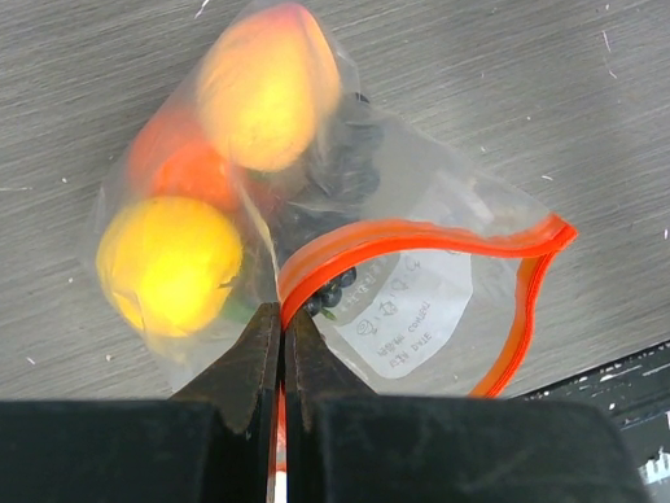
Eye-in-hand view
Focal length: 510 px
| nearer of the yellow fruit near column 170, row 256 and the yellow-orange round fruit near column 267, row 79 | yellow fruit |
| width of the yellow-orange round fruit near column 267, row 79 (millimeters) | 95 |
